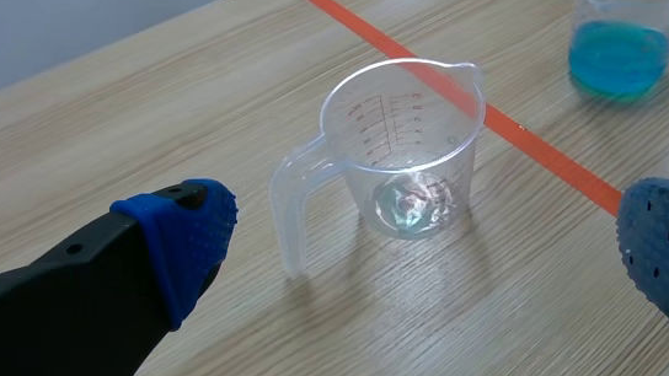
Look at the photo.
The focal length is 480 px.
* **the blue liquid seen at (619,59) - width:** 0.072 meters
